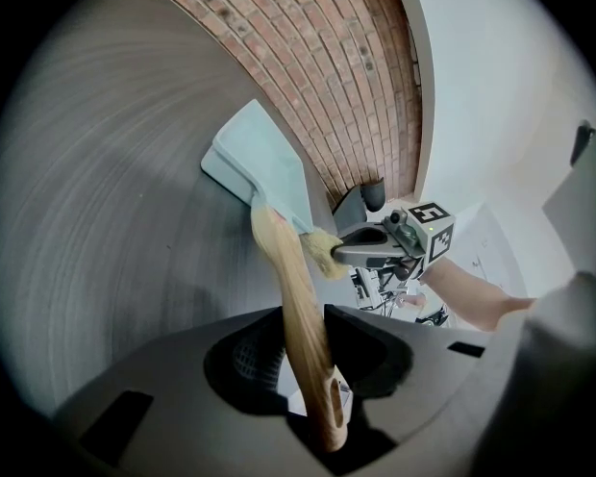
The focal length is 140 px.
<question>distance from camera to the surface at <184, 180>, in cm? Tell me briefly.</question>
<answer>8.9 cm.</answer>
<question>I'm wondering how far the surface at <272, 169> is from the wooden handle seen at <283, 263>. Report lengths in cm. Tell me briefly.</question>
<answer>17.2 cm</answer>
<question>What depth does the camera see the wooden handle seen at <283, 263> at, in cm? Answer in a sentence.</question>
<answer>The wooden handle seen at <283, 263> sits about 9.4 cm away.</answer>
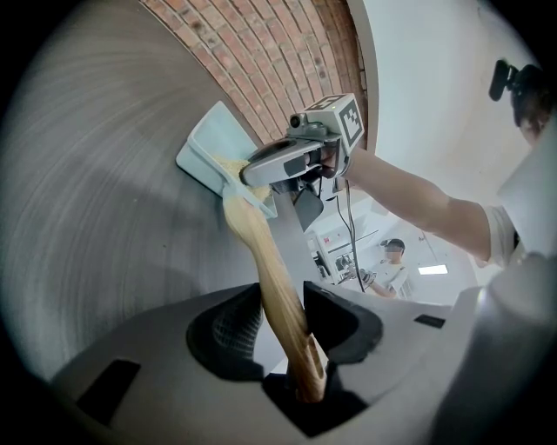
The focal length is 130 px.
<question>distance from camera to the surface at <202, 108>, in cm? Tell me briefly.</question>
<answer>18.9 cm.</answer>
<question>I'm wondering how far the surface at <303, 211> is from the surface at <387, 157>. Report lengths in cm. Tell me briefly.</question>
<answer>81.4 cm</answer>
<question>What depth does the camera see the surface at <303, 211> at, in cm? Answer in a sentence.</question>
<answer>The surface at <303, 211> sits about 100.3 cm away.</answer>
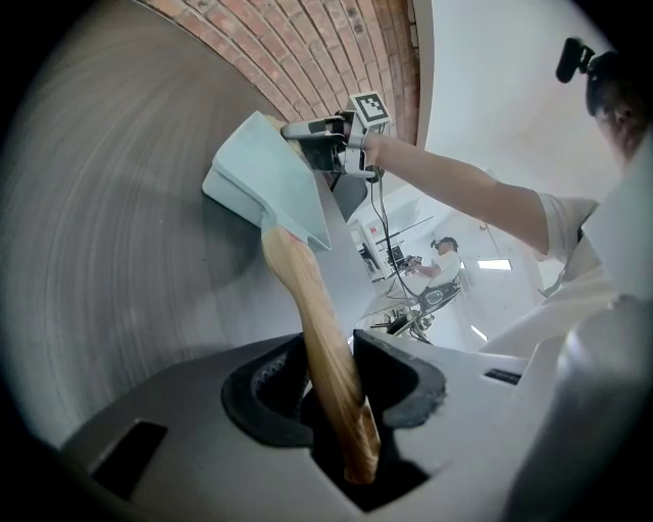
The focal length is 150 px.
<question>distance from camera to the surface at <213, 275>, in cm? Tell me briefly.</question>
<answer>8.7 cm.</answer>
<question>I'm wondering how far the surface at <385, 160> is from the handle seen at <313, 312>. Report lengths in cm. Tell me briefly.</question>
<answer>30.6 cm</answer>
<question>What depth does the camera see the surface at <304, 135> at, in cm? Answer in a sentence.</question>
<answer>The surface at <304, 135> sits about 21.4 cm away.</answer>
